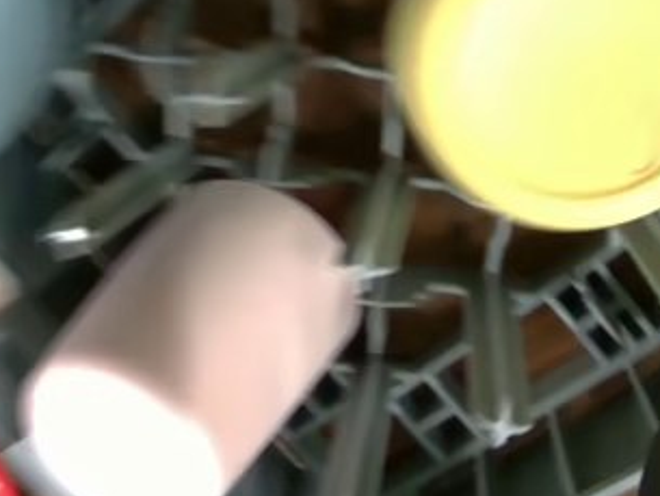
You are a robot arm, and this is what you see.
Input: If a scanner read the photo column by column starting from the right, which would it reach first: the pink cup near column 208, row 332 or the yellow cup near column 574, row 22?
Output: the yellow cup
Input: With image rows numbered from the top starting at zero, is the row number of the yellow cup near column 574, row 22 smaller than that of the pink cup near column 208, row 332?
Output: yes
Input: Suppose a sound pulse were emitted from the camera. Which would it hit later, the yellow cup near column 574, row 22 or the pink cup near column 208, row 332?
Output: the pink cup
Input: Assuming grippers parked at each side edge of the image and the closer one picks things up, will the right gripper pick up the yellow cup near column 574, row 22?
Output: yes
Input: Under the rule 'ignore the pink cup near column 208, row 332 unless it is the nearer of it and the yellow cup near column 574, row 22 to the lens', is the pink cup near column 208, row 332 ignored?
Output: yes
